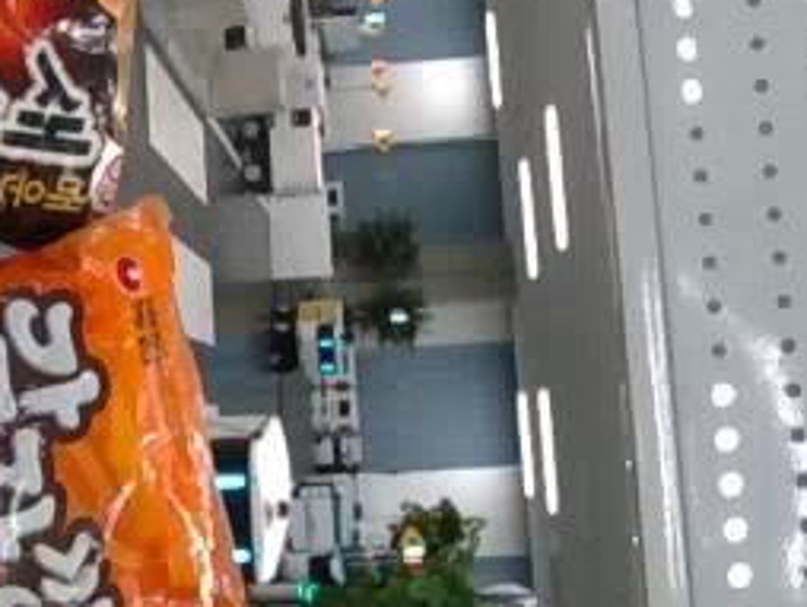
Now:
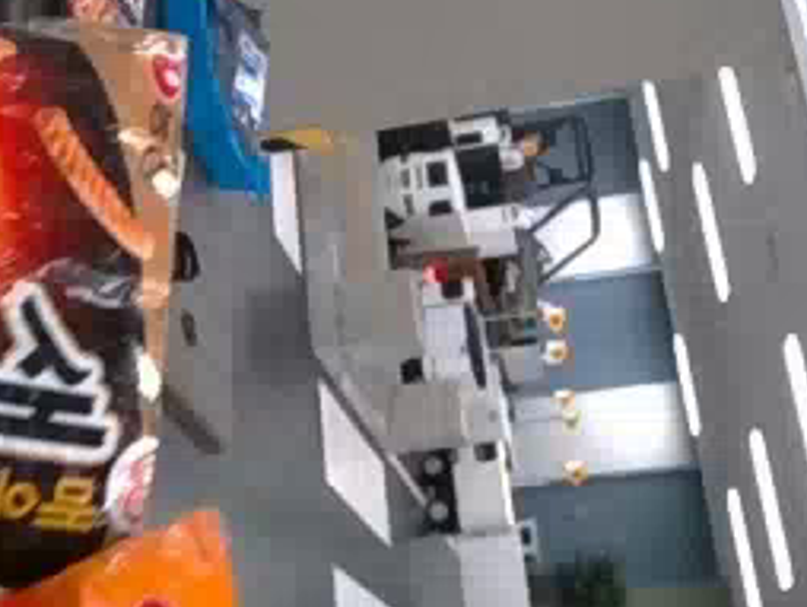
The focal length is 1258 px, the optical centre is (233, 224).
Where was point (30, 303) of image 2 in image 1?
[42, 54]
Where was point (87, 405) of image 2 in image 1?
[79, 125]
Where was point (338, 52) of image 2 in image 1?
out of view
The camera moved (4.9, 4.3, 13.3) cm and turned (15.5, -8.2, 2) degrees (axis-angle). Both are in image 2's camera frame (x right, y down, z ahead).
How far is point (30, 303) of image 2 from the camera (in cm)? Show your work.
Same point in image 1: (42, 54)
Lens distortion: small
Corrected for the turn = (42, 54) rotated by (-15.5, 8.2, -2) degrees = (225, 400)
Parallax in x = 225 - 30 = 195 px
Pixels from centre = 225 - 233 = -8 px
Depth = (focal length * move right - pixels from centre * move ahead) / parallax = (1258 * 4.9 - (-8) * 13.3) / 195 = (6164.2 - (-106.4)) / 195 = 6270.6 / 195 = 32.2 cm
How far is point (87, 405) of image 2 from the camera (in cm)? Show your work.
Same point in image 1: (79, 125)
Lens distortion: small
Corrected for the turn = (79, 125) rotated by (-15.5, 8.2, -2) degrees = (263, 471)
Parallax in x = 263 - 87 = 176 px
Pixels from centre = 263 - 233 = 30 px
Depth = (focal length * move right - pixels from centre * move ahead) / parallax = (1258 * 4.9 - 30 * 13.3) / 176 = (6164.2 - 399) / 176 = 5765.2 / 176 = 32.8 cm
